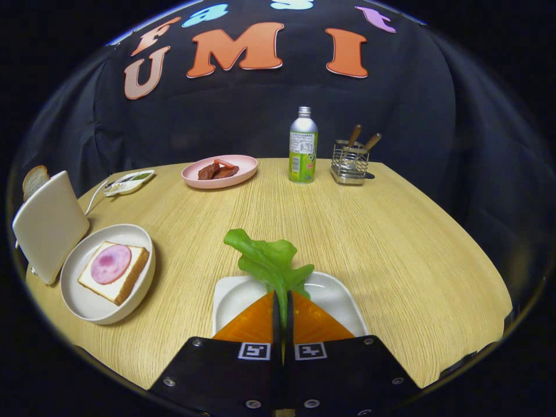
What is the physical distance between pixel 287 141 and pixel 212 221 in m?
0.523

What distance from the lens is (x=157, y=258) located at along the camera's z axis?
0.226 metres

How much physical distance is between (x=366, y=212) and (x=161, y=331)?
0.387m

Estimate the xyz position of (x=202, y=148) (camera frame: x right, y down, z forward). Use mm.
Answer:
(-322, -297, 735)

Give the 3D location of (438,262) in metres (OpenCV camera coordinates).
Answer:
(0.241, 0.089, 0.198)

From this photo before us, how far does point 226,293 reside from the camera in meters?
0.164

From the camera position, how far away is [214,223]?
12.24 inches

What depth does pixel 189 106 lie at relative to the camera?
615 millimetres

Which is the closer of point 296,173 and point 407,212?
point 407,212

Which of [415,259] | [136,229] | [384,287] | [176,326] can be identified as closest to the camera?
[176,326]

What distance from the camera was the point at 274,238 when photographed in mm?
273

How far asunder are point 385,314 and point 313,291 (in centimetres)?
8.5

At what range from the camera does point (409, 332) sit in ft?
0.368

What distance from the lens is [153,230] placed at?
0.951 feet

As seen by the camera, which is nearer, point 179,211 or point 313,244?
point 313,244

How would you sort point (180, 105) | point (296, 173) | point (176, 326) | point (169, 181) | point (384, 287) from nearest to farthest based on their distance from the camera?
point (176, 326), point (384, 287), point (296, 173), point (169, 181), point (180, 105)

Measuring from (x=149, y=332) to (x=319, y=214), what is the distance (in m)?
0.331

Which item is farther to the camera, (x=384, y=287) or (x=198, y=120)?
(x=198, y=120)

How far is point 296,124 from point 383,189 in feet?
0.947

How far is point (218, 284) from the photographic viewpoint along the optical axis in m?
0.173

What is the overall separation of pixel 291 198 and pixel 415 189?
382 millimetres

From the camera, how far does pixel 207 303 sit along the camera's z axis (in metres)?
0.166

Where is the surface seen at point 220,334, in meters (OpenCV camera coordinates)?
(-0.032, 0.077, 0.077)
